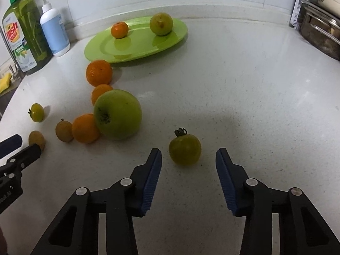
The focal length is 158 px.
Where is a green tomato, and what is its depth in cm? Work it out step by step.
Position in the image: (185, 149)
Opposite edges: (170, 142), (201, 154)
Apparent size = sqrt((201 - 170)^2 + (154 - 142)^2) = 33 px
Real size: about 2.8 cm
Distance = focal length * real size / apparent size = 158 * 2.8 / 33 = 13.4 cm
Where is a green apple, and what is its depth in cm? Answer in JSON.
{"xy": [118, 114], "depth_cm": 12.9}
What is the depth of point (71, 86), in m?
0.217
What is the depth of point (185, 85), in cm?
21.0
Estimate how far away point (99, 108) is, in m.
0.130
